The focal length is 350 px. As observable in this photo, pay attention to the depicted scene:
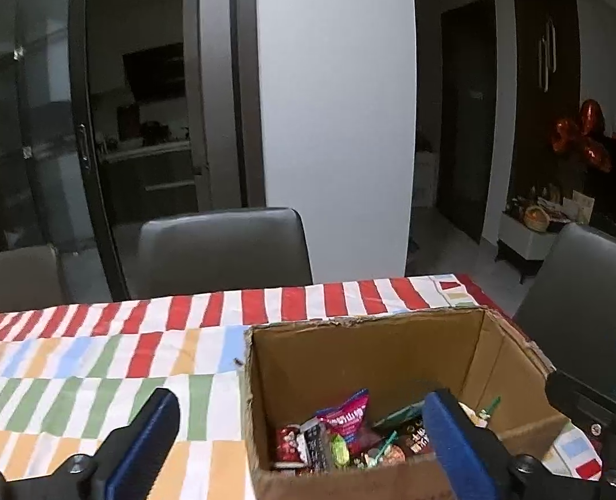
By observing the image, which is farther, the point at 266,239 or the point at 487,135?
the point at 487,135

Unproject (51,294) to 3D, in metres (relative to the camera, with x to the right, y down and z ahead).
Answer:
(-0.562, 0.078, 0.621)

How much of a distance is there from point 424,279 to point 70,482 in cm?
66.9

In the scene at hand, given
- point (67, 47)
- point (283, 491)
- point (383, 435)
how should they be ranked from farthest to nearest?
point (67, 47), point (383, 435), point (283, 491)

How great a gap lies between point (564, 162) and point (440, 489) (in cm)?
276.6

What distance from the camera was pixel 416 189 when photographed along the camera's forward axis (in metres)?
3.439

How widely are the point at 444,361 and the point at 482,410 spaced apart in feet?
0.227

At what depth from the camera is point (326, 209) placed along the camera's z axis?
4.574ft

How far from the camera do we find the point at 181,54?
2.797 meters

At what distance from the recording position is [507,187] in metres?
2.231

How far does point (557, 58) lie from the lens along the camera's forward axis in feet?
5.828

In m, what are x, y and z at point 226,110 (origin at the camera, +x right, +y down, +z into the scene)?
(-0.323, -0.572, 1.321)

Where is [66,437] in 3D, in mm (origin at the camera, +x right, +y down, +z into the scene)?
(-301, 220, 314)

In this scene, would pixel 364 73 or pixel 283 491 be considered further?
pixel 364 73

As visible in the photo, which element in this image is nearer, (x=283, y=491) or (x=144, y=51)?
(x=283, y=491)

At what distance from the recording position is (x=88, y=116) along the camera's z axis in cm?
119.7

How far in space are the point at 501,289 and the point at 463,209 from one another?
1139mm

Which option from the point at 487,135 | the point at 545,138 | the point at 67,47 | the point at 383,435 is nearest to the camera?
the point at 383,435

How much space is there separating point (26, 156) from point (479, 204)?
3.098 m

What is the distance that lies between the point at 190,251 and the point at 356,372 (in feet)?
1.696

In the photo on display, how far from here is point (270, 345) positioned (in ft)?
0.950

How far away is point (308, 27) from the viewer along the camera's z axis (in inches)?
43.30

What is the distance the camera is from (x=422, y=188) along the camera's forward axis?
343.1 centimetres
